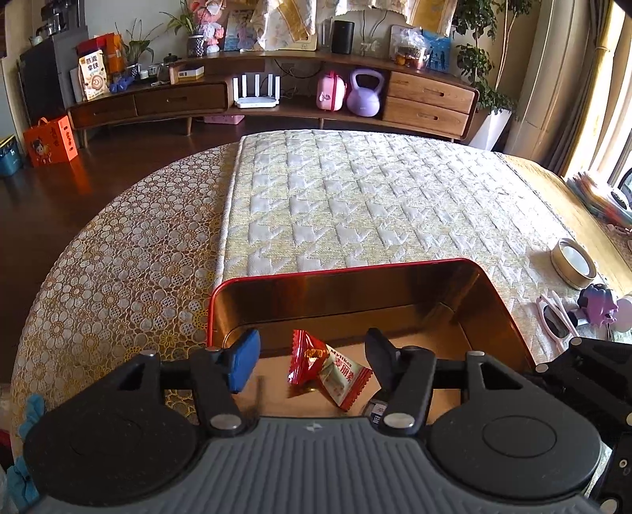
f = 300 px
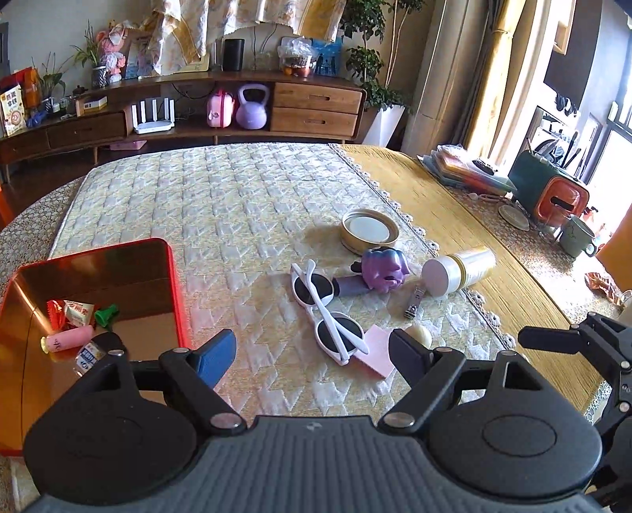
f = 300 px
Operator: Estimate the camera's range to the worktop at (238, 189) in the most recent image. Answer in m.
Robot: 0.432 metres.
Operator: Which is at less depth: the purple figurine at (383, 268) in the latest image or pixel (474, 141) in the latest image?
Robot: The purple figurine at (383, 268) in the latest image.
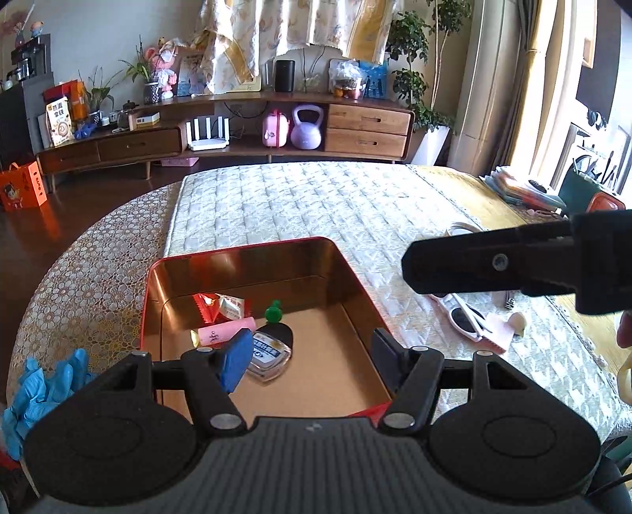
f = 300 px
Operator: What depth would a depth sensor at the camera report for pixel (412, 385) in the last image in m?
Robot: 0.076 metres.
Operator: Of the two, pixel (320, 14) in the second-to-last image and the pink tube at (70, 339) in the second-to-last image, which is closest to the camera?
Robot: The pink tube at (70, 339) in the second-to-last image.
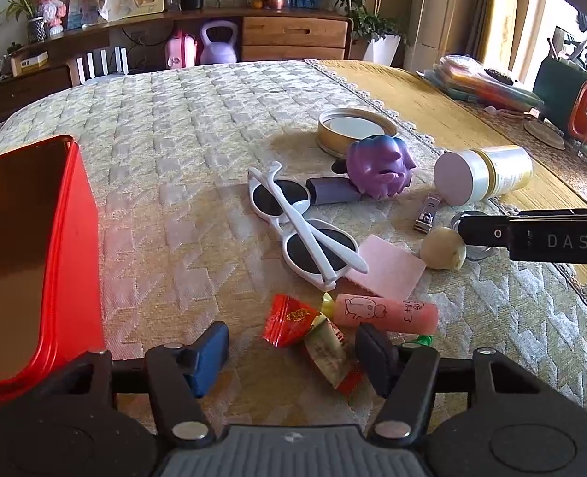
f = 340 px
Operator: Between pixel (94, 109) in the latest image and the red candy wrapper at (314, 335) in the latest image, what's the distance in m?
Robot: 0.408 metres.
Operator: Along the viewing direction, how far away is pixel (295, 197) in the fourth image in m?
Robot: 0.235 metres.
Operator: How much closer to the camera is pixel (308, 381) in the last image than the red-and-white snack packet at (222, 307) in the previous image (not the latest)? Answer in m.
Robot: 0.111 metres.
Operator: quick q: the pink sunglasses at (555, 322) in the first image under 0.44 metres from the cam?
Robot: Yes.
